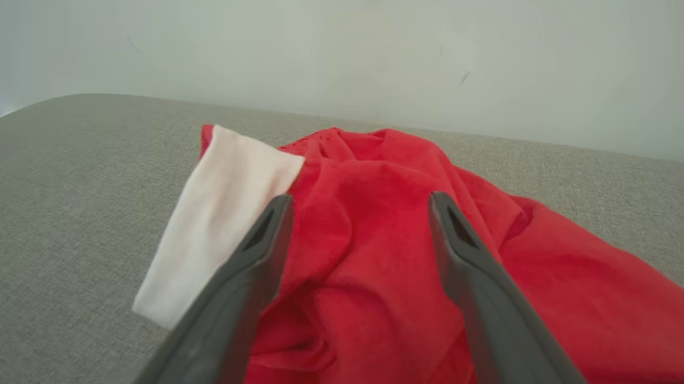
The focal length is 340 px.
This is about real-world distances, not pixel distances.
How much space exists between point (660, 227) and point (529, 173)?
0.312 ft

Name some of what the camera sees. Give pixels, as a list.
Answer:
- red cloth (552,306)
- white band (221,217)

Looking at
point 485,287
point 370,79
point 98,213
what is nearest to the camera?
point 485,287

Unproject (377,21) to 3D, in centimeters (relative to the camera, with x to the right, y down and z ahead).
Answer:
(4.4, -21.6, 41.3)

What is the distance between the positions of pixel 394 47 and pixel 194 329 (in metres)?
0.426

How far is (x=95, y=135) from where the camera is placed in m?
0.362

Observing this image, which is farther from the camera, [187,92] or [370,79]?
[187,92]

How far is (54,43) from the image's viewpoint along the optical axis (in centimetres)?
67.2

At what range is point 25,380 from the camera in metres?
0.170

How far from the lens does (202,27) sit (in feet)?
1.705

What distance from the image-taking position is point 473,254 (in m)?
0.082

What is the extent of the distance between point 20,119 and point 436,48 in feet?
1.709

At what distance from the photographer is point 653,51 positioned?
1.032 ft

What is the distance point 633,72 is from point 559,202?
0.232 m

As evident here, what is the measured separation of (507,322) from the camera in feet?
0.213

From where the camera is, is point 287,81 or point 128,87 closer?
point 287,81

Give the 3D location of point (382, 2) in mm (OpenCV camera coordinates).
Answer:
(49, -232, 398)

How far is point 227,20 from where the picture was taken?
0.496 meters
